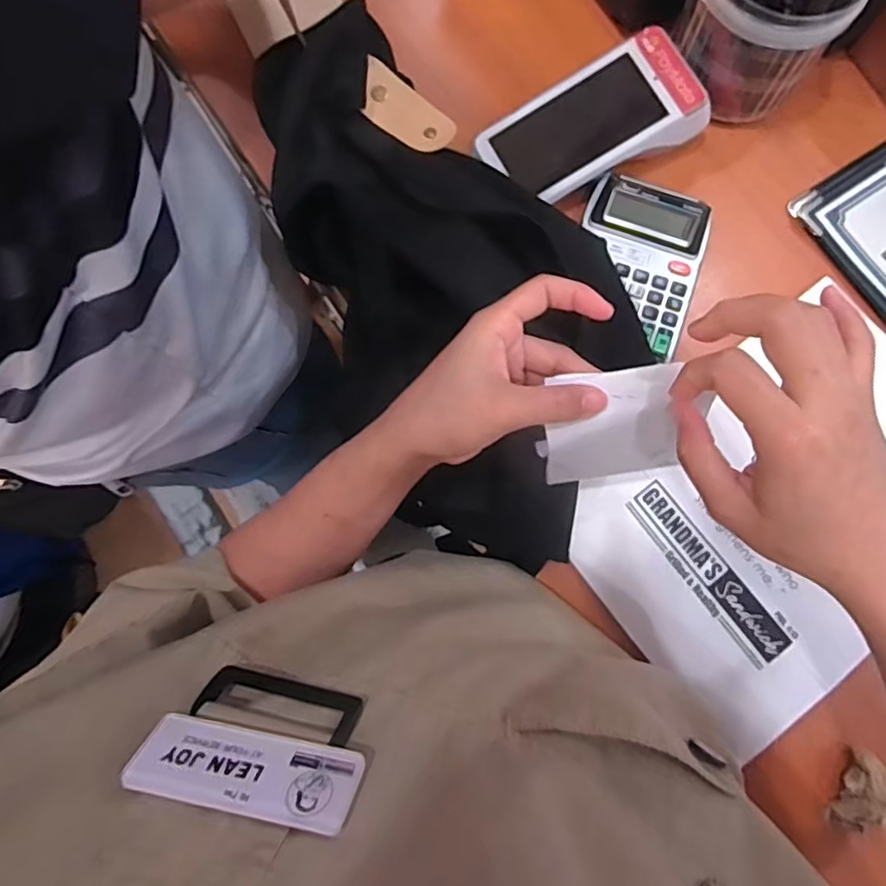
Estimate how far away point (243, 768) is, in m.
0.202
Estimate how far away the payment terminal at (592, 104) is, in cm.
46.4
